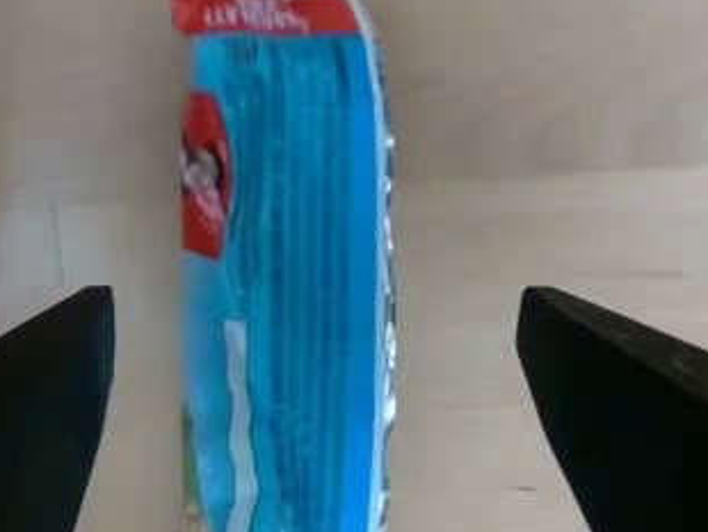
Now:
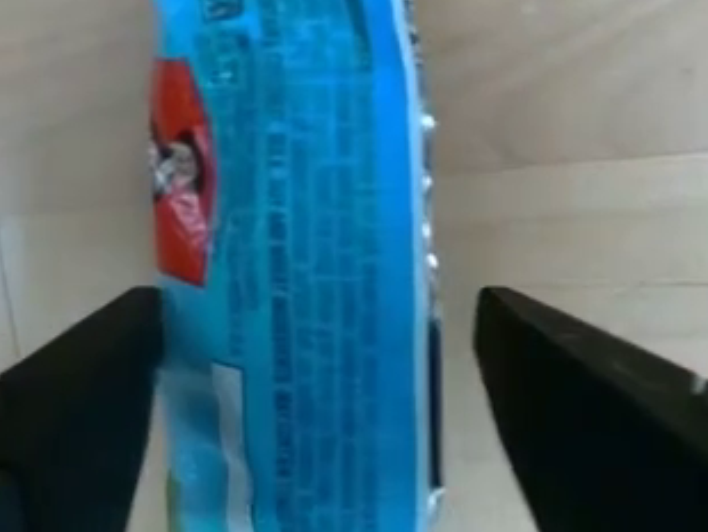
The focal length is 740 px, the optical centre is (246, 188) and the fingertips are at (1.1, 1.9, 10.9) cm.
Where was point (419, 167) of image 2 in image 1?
[383, 176]
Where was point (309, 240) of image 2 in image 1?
[300, 228]
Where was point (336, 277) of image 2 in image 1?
[319, 255]
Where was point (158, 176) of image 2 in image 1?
[186, 177]
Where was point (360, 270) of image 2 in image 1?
[337, 250]
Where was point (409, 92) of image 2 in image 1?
[377, 120]
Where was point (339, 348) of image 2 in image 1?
[320, 306]
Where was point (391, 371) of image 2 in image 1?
[358, 324]
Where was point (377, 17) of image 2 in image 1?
[356, 63]
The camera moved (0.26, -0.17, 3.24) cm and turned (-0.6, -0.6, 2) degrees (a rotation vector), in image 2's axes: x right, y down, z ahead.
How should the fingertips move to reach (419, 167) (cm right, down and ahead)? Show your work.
Same point in image 1: (383, 176)
Lens distortion: small
With the camera's turn undone = (383, 176) rotated by (0.6, 0.6, -2) degrees = (390, 163)
Disparity in x = 390 - 419 = -29 px
Pixels from centre = 390 - 246 = 144 px
Depth = (focal length * move right - pixels from centre * move ahead) / disparity = (740 * 0.26 - 144 * 3.24) / (-29) = (192.4 - 466.56) / (-29) = -274.16 / (-29) = 9.5 cm
Right of the camera = (x - centre x) * depth / focal length = (419 - 246) * 9.5 / 740 = 2.2 cm
Down from the camera = (y - centre y) * depth / focal length = (167 - 188) * 9.5 / 740 = -0.3 cm
Offset = (right, down, depth) - fingertips = (2.2, -0.3, 9.5) - (1.1, 1.9, 10.9) = (1.1, -2.2, -1.4) cm
Between the fingers? no
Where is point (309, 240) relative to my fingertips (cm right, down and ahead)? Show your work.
Same point in image 1: (300, 228)
Lens distortion: small
With the camera's turn undone = (300, 228) rotated by (0.6, 0.6, -2) degrees = (309, 218)
Disparity in y = 218 - 240 = -22 px
Pixels from centre = 218 - 188 = 30 px
Depth = (focal length * move down - pixels from centre * move ahead) / disparity = (740 * (-0.17) - 30 * 3.24) / (-22) = (-125.8 - 97.2) / (-22) = -223 / (-22) = 10.1 cm
Right of the camera = (x - centre x) * depth / focal length = (309 - 246) * 10.1 / 740 = 0.9 cm
Down from the camera = (y - centre y) * depth / focal length = (240 - 188) * 10.1 / 740 = 0.7 cm
Offset = (right, down, depth) - fingertips = (0.9, 0.7, 10.1) - (1.1, 1.9, 10.9) = (-0.2, -1.2, -0.8) cm
Between the fingers? maybe
